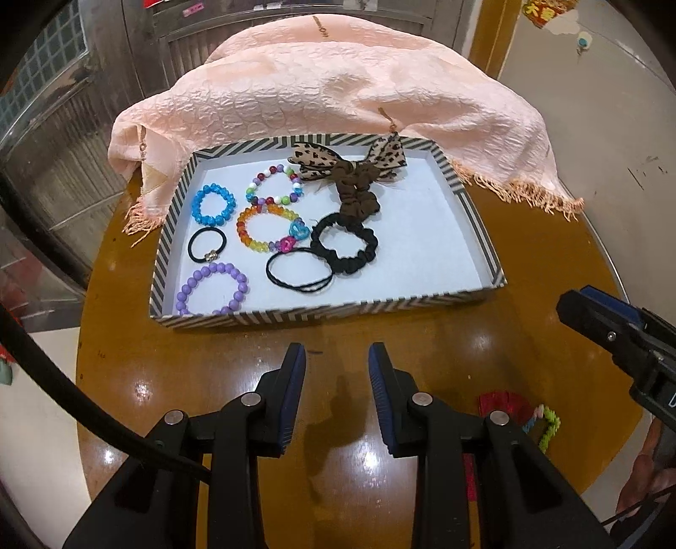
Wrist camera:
What's farther from the viewpoint: the point at (x=442, y=247) or the point at (x=210, y=330)? Reply in plain English.
Answer:
The point at (x=442, y=247) is the more distant one.
How far into the scene is the point at (x=316, y=226), counting from the camera? Reply in plain English.
Answer:
That's 0.249 m.
what's the gap in depth from the point at (x=526, y=398) to the point at (x=424, y=99)
Reply in plain English.
Answer:
Roughly 0.084 m farther from the camera.
i need the depth for the point at (x=354, y=95)
Reply in plain English.
Answer:
The depth is 0.307 m.
What is the Euclidean distance between the point at (x=526, y=398) and the point at (x=316, y=226)? Reply in plain English.
Answer:
Approximately 0.282 m.
